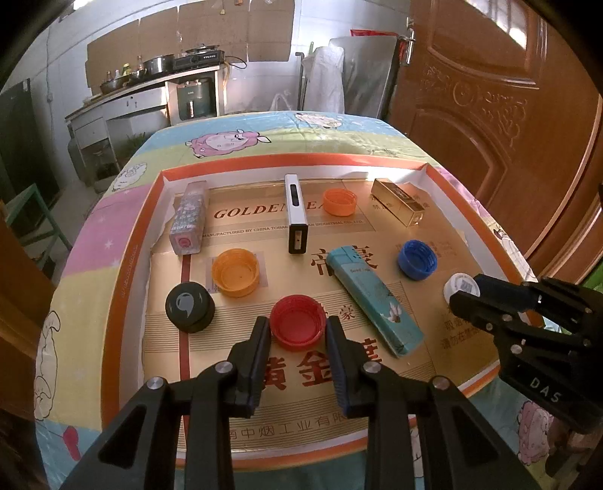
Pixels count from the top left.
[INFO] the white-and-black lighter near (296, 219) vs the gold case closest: The white-and-black lighter
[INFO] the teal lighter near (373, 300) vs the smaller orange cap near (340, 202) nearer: The teal lighter
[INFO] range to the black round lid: 12 cm
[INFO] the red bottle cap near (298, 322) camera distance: 13 cm
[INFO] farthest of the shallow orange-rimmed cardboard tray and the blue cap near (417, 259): The blue cap
